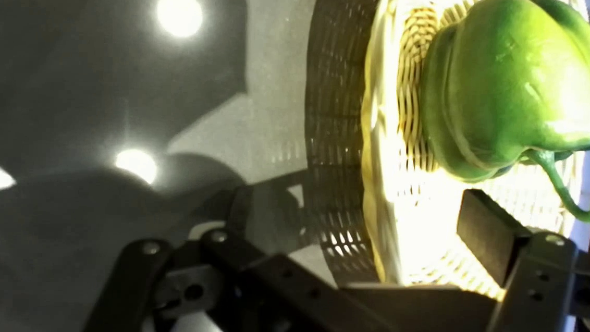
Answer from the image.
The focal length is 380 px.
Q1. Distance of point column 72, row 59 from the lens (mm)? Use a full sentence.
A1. In camera coordinates, point column 72, row 59 has a depth of 129mm.

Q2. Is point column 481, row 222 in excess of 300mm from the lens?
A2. No.

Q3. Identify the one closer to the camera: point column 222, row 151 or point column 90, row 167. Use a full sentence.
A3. Between point column 222, row 151 and point column 90, row 167, the one that comes first in depth is point column 90, row 167.

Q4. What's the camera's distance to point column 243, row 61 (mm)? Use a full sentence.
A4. In camera coordinates, point column 243, row 61 has a depth of 166mm.

